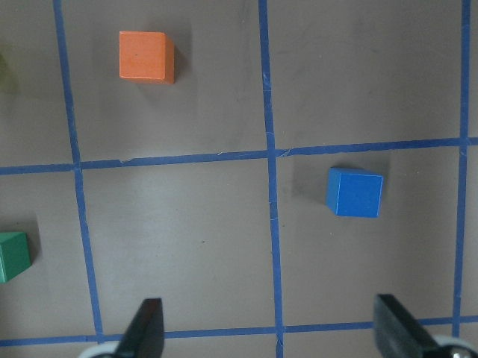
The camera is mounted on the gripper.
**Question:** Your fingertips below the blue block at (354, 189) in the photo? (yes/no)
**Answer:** Yes.

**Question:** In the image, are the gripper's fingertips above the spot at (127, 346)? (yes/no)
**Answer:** Yes.

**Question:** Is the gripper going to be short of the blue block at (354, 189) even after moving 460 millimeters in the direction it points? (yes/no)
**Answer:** no

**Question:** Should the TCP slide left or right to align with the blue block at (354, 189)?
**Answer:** Right, no doubt.

